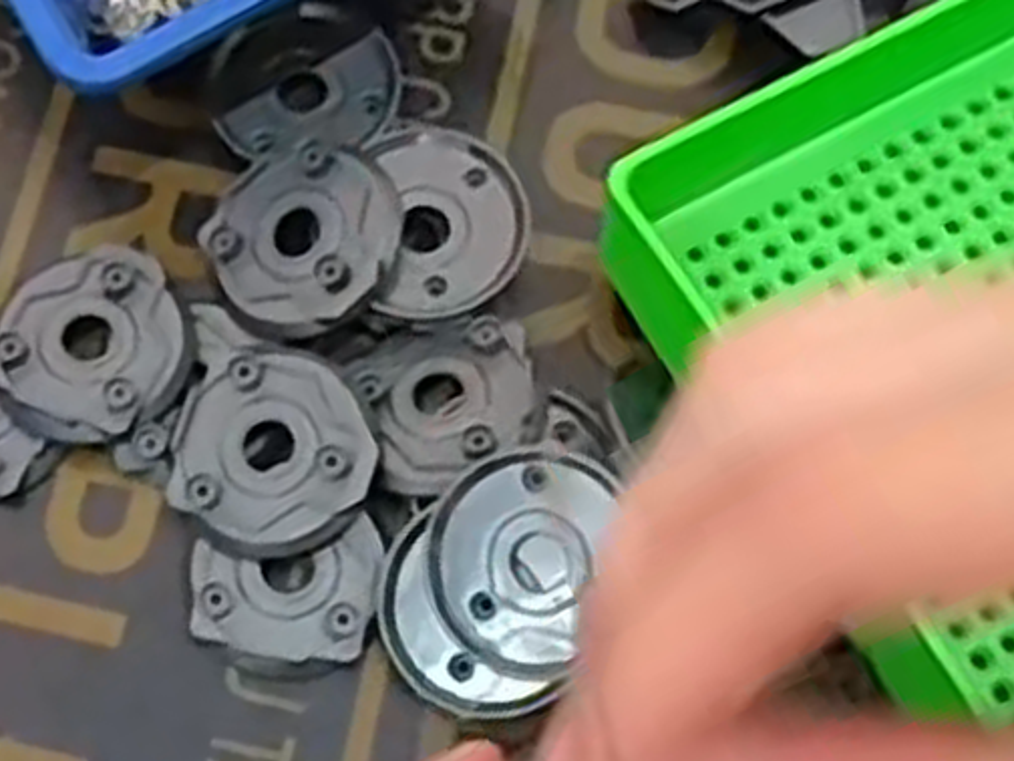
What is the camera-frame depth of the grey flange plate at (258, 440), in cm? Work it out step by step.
Edges: (172, 452), (379, 452)
Actual size parallel to the image plane ≈ 4.1 cm
Apparent size = 379 - 172 = 207 px
Focal length ≈ 1550 px
Distance = focal length × actual size / apparent size = 1550 × 4.1 / 207 = 30.7 cm
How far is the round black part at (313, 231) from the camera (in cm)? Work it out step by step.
Edges: (233, 308), (376, 165)
Actual size parallel to the image plane ≈ 4.2 cm
Apparent size = √((376 - 233)² + (308 - 165)²) = 202 px
Distance = focal length × actual size / apparent size = 1550 × 4.2 / 202 = 32.2 cm
